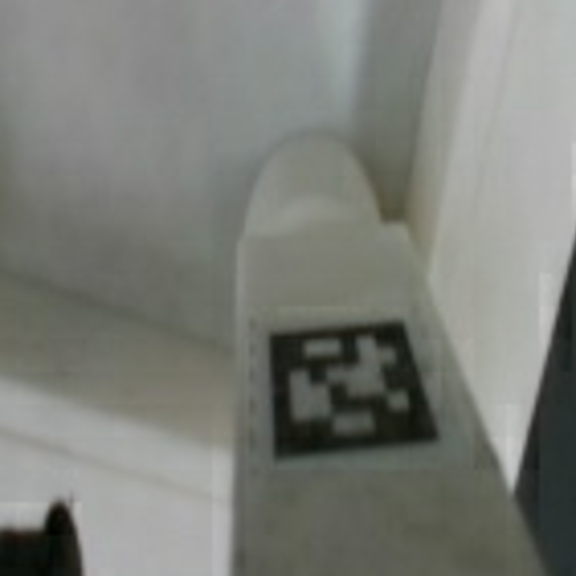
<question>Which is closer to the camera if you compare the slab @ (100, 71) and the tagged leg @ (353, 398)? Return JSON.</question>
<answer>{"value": "tagged leg"}</answer>
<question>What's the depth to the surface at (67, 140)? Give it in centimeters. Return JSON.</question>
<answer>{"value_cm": 14.8}</answer>
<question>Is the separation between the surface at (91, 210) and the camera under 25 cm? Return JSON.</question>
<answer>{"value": true}</answer>
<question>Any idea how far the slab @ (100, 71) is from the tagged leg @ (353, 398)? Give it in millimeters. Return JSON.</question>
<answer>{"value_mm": 83}</answer>
